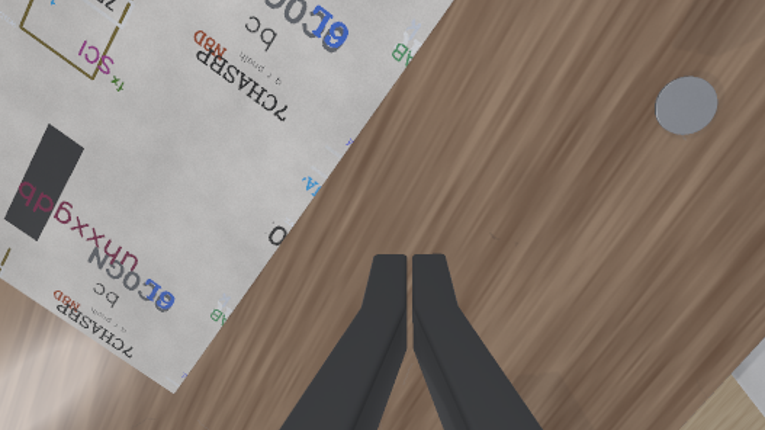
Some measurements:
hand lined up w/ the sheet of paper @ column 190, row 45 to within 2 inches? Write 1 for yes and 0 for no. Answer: 0
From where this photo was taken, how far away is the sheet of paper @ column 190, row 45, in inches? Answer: 7.8 inches
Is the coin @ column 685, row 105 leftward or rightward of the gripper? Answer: right
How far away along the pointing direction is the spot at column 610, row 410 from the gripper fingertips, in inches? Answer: 1.1 inches
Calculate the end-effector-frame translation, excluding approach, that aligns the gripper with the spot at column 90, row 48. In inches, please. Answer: 5.5 inches left, then 1.7 inches up
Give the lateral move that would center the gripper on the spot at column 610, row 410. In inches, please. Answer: 3.8 inches right
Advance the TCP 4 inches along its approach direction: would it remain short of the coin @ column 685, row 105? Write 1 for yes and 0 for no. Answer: 0
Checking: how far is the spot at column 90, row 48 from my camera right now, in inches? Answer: 8.0 inches
